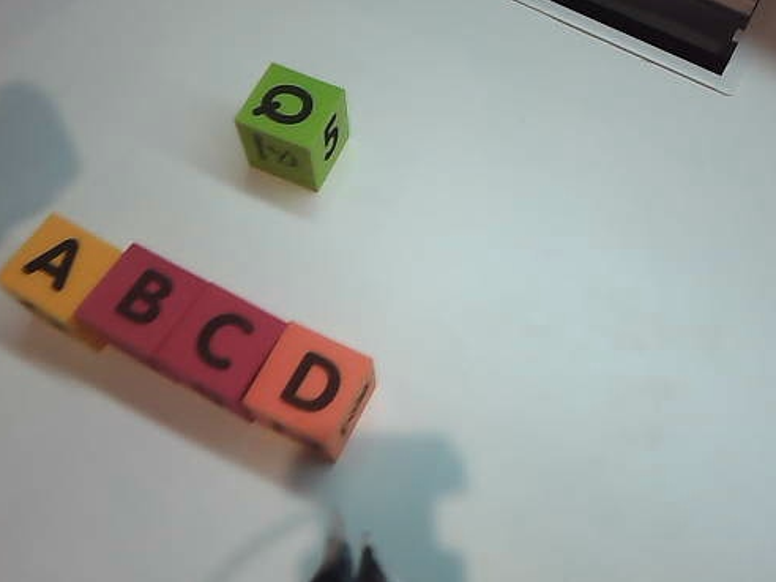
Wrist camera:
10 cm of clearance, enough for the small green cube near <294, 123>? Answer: yes
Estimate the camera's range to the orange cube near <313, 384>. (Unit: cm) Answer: roughly 37.3 cm
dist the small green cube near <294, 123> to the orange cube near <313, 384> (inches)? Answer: roughly 6.5 in
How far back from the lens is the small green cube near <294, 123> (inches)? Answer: roughly 17.3 in
